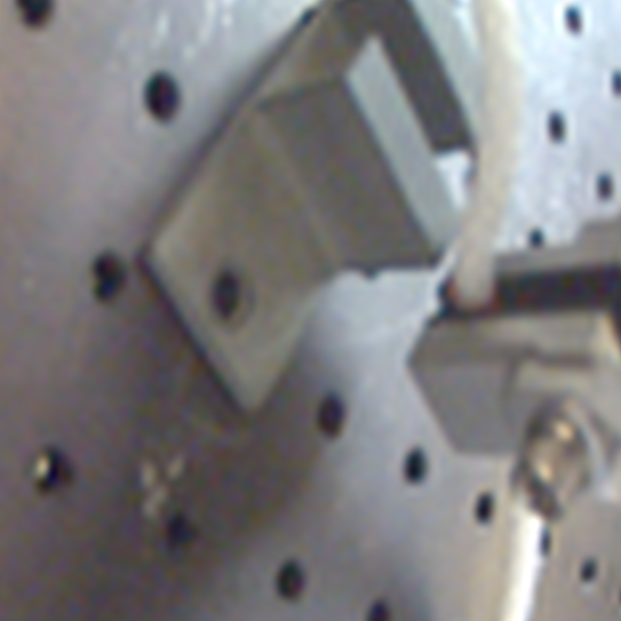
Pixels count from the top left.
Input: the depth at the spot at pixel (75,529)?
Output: approx. 12.3cm
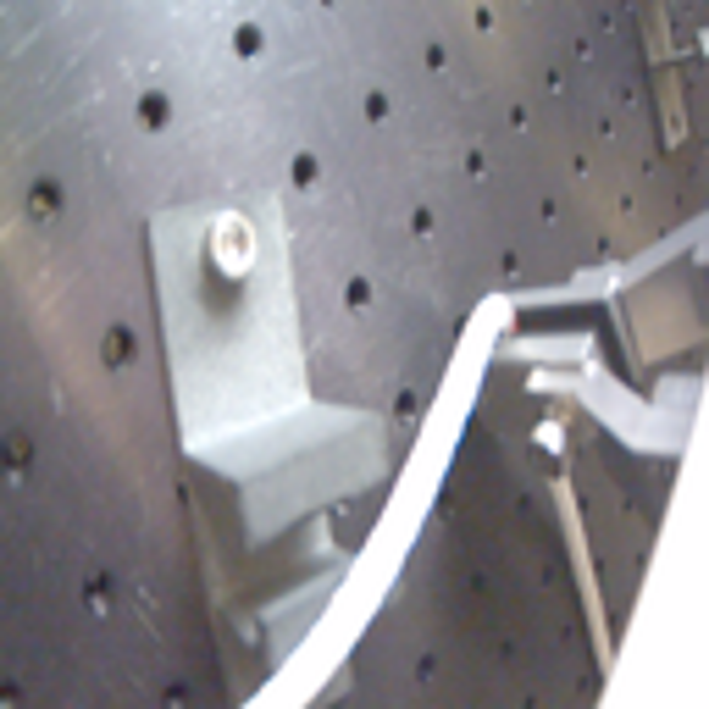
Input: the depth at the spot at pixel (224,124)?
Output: approx. 11.1cm
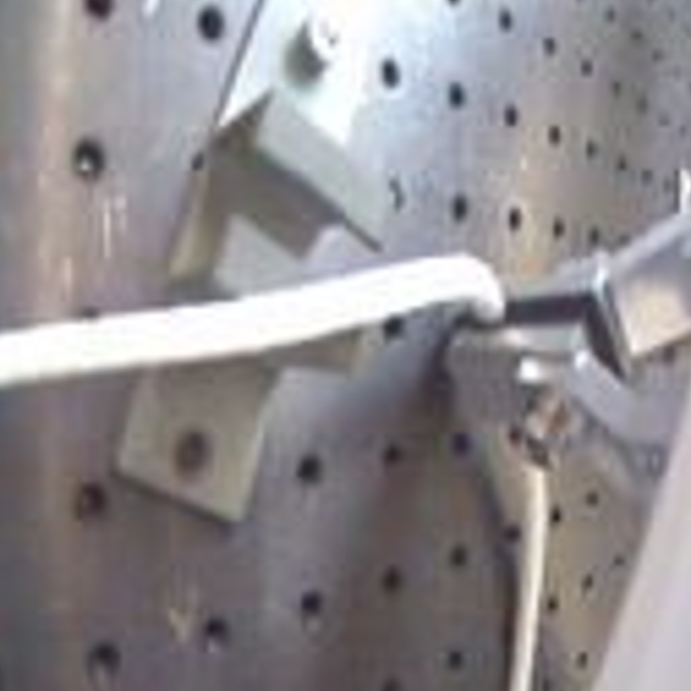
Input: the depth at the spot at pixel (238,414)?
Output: approx. 11.4cm
